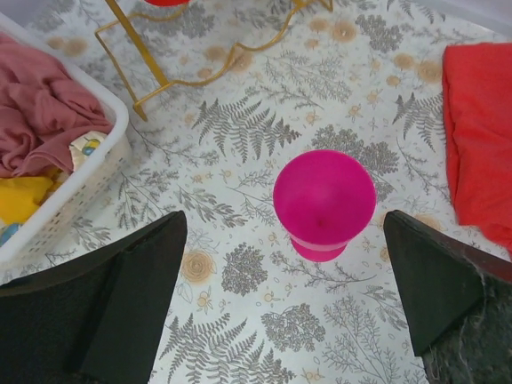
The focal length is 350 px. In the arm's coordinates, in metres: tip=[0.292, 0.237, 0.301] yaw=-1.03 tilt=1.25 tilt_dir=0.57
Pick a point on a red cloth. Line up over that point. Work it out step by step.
Red cloth: pixel (504, 90)
Where the gripper would land: (306, 278)
Gap right in the picture ≈ 0.271 m
Gap up in the picture ≈ 0.238 m
Picture right, in the arm's axes = (cos(yaw), sin(yaw)) = (cos(-1.03), sin(-1.03)) = (0.515, -0.857)
Picture up, in the arm's axes = (-sin(yaw), cos(yaw)) = (0.857, 0.515)
Move = gap right × picture right + gap up × picture up = 0.271 × (0.515, -0.857) + 0.238 × (0.857, 0.515) = (0.344, -0.110) m
New position = tip + move = (0.292, 0.237) + (0.344, -0.110) = (0.636, 0.127) m
Distance to move = √(0.344² + (-0.110)²) = 0.361 m
Already lined up (within 0.02 m)? 0.361 ≥ 0.02, so no
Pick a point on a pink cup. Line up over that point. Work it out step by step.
Pink cup: pixel (324, 190)
Where the gripper would land: (306, 278)
Gap right in the picture ≈ 0.024 m
Gap up in the picture ≈ 0.081 m
Picture right, in the arm's axes = (cos(yaw), sin(yaw)) = (cos(-1.03), sin(-1.03)) = (0.515, -0.857)
Picture up, in the arm's axes = (-sin(yaw), cos(yaw)) = (0.857, 0.515)
Move = gap right × picture right + gap up × picture up = 0.024 × (0.515, -0.857) + 0.081 × (0.857, 0.515) = (0.082, 0.021) m
New position = tip + move = (0.292, 0.237) + (0.082, 0.021) = (0.374, 0.258) m
Distance to move = √(0.082² + 0.021²) = 0.085 m
Already lined up (within 0.02 m)? 0.085 ≥ 0.02, so no
